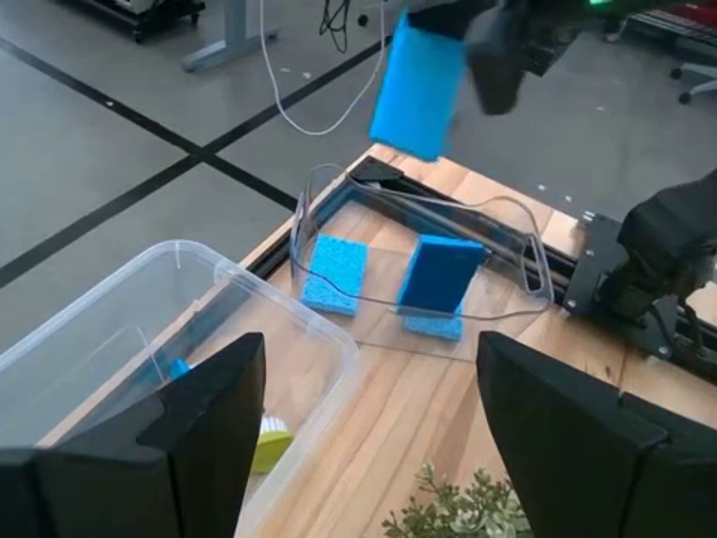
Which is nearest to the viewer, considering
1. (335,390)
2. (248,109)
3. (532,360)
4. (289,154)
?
(532,360)

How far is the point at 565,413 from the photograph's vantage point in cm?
7.6

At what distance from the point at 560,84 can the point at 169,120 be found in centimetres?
235.5

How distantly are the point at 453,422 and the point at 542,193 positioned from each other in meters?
1.999

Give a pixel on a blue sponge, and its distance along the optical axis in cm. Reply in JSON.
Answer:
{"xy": [417, 87], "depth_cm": 37.6}

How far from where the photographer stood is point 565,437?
76 mm

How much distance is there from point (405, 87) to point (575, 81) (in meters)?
3.250

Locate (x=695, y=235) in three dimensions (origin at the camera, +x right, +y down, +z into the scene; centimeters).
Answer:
(31.8, -3.2, 47.3)

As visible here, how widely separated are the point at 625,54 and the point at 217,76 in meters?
2.946

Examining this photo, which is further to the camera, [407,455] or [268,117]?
[268,117]

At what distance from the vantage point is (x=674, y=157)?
2.700 meters

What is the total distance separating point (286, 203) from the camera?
1.891 metres

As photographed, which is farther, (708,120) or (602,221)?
(708,120)

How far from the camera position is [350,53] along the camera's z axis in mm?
2872

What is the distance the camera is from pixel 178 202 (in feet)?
5.857

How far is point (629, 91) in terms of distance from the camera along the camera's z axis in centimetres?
317.3

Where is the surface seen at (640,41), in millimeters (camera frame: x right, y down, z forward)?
(2167, -1760, 3847)

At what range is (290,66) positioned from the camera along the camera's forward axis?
264.9 cm
